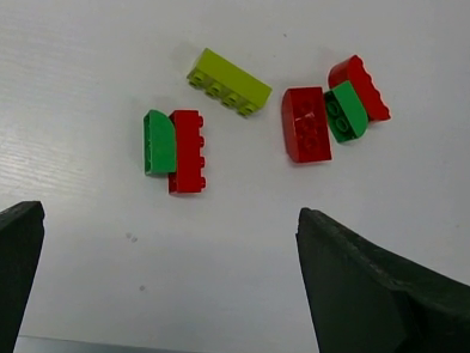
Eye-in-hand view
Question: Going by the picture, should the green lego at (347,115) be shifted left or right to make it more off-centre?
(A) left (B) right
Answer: (B) right

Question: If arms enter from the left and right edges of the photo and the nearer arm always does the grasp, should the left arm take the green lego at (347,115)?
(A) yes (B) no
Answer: (B) no

